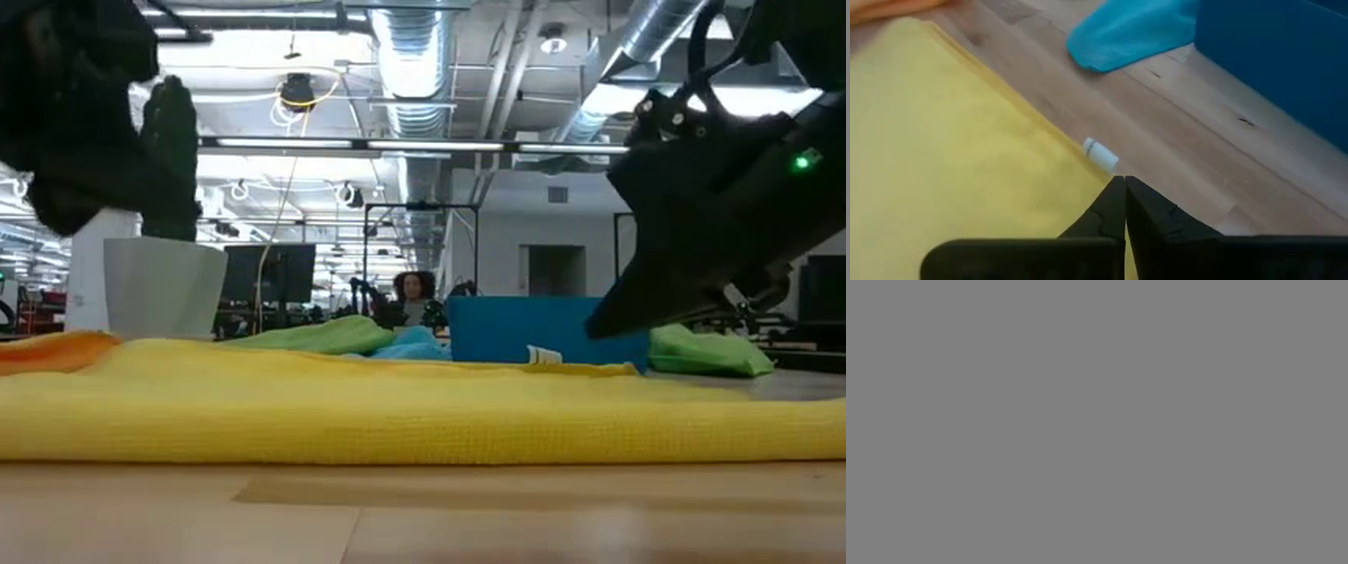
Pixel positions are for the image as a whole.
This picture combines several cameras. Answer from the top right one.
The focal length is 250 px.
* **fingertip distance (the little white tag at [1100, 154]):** 47 millimetres
